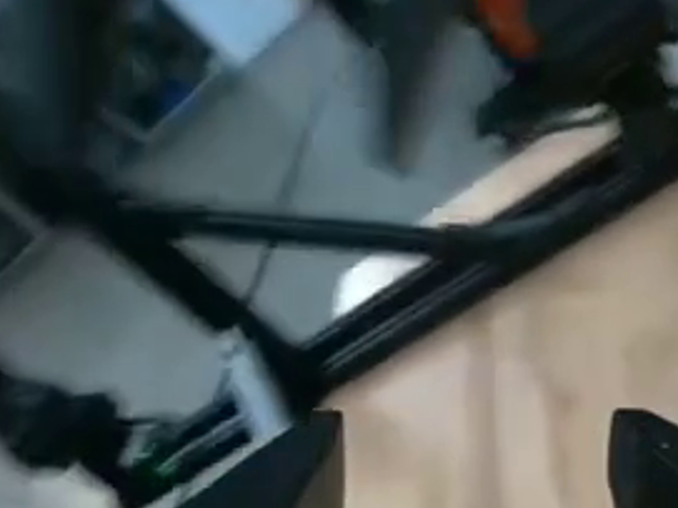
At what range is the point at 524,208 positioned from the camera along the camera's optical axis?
63.8cm

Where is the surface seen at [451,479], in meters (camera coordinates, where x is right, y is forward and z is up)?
(0.074, 0.516, -0.147)

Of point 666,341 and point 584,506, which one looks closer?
point 584,506

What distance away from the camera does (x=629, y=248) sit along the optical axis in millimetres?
547

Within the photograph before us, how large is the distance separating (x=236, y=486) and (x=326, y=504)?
0.013 m

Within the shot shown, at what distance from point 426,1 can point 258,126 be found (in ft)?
16.899

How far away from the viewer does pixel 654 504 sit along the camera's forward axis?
3.41 inches

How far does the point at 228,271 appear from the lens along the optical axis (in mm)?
677

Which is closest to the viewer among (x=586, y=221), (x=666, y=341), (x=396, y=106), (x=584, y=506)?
(x=396, y=106)

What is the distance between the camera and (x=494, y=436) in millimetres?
514

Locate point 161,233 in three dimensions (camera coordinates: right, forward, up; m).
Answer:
(-0.136, 0.637, 0.015)

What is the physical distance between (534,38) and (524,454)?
26.5 cm

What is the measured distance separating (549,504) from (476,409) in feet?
0.375

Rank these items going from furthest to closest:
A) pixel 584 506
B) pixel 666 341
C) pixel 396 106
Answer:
pixel 666 341, pixel 584 506, pixel 396 106

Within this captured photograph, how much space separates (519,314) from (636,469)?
50.9cm

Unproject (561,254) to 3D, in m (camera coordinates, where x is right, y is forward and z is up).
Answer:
(0.170, 0.603, 0.000)

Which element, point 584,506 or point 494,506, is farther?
point 494,506

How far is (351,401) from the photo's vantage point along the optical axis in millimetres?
678

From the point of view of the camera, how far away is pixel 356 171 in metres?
3.488

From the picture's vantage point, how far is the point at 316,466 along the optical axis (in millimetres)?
84

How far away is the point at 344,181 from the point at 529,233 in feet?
9.634

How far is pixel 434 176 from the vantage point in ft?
9.525
